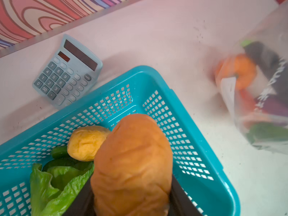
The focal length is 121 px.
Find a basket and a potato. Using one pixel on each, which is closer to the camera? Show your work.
Basket: pixel (144, 71), depth ≈ 20.5 cm
Potato: pixel (132, 164), depth ≈ 6.6 cm
Depths: 6.6 < 20.5
Answer: potato
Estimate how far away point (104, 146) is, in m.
0.08
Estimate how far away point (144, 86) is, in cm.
23.7
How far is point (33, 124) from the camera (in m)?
0.28
